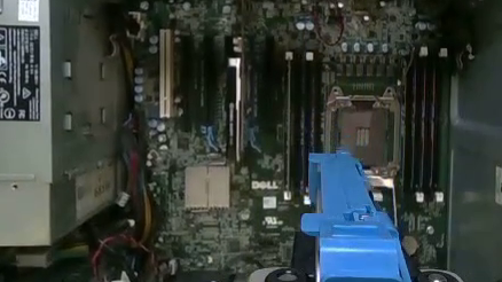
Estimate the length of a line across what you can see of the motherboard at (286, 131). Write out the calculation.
Actual size ≈ 30.2 cm
Edges: (146, 135), (438, 127)
Apparent size = √((438 − 146)² + (135 − 127)²) = 292 px
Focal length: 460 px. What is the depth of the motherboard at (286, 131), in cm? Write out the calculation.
Distance from the camera = focal length × actual size ÷ apparent size = 460 × 30.2 ÷ 292 = 47.6 cm
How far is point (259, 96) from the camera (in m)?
0.465
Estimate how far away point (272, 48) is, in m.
0.464
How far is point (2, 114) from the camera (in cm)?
30.6
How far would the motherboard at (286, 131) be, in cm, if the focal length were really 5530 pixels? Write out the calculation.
Distance from the camera = focal length × actual size ÷ apparent size = 5530 × 30.2 ÷ 292 = 571.9 cm
